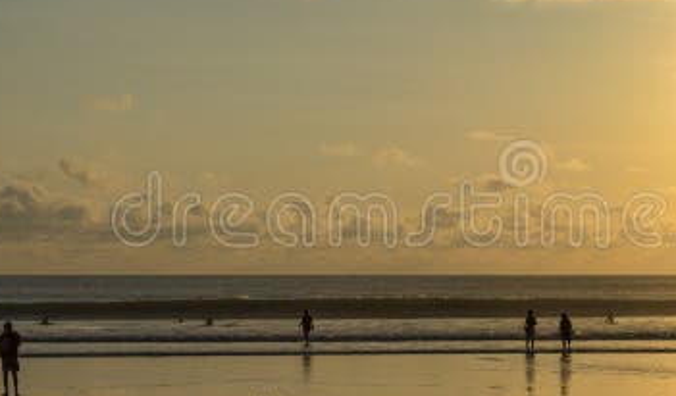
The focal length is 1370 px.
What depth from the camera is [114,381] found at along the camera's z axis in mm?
40783

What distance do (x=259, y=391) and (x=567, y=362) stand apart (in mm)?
16528

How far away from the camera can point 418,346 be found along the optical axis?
6227 centimetres

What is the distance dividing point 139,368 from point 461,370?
10915 millimetres

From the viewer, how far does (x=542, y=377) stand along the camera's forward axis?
4208cm

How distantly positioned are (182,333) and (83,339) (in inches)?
306

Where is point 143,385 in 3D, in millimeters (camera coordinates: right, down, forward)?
(-5494, 5325, 39168)

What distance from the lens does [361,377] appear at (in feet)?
139

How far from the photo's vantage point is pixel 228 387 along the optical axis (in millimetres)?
38395

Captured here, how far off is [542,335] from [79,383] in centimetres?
3940

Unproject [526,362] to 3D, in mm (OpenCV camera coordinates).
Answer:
(6967, 6089, 50377)

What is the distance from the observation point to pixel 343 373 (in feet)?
145

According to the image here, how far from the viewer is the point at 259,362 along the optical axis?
5034cm

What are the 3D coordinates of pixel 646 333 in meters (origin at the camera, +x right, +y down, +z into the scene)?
(17.00, 7.51, 75.00)

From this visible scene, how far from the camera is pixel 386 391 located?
122 ft

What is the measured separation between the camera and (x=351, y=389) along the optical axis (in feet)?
124
